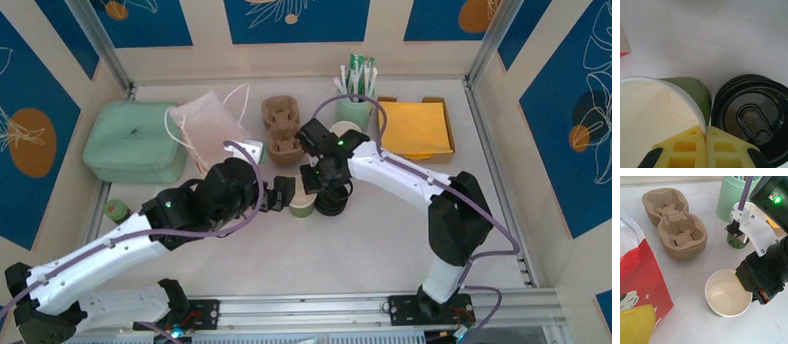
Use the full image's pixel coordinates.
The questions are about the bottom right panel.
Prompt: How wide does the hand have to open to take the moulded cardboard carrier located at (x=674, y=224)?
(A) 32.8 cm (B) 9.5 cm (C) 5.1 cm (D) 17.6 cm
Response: (B) 9.5 cm

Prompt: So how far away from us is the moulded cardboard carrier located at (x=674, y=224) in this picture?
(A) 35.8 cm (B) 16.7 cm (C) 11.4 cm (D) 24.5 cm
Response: (A) 35.8 cm

